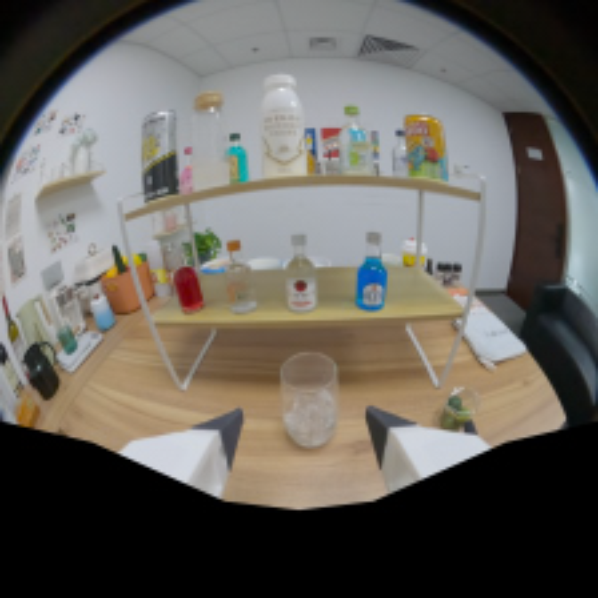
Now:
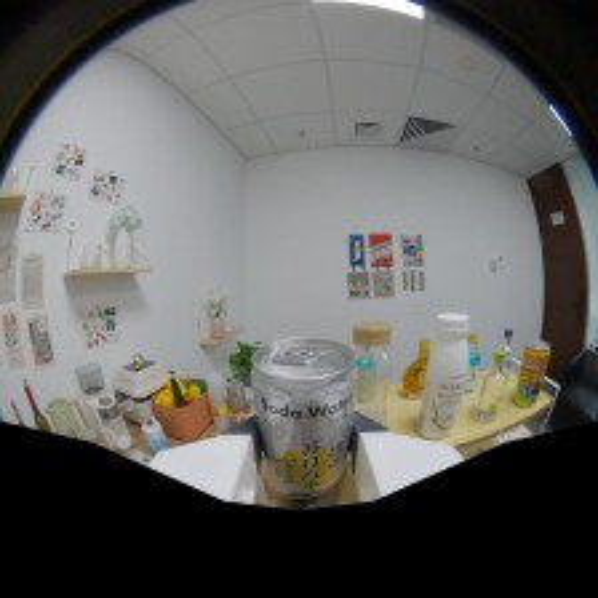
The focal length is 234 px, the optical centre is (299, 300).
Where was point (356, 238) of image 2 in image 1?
[308, 131]
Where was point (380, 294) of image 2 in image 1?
[333, 183]
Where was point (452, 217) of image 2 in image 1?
hidden
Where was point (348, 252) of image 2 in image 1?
[299, 144]
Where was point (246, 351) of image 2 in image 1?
[199, 239]
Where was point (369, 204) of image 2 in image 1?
[322, 102]
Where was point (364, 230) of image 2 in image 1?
[316, 125]
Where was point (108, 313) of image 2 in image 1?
[69, 219]
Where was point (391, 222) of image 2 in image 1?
[347, 120]
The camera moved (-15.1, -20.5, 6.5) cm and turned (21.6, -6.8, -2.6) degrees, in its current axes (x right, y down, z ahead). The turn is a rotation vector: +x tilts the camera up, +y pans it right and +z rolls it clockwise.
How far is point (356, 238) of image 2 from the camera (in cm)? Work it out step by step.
In image 1: (308, 131)
Lens distortion: too large to triangulate
Depth ≈ 193.7 cm
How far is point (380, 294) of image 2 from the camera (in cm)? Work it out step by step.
In image 1: (333, 183)
Lens distortion: too large to triangulate
Depth ≈ 194.2 cm
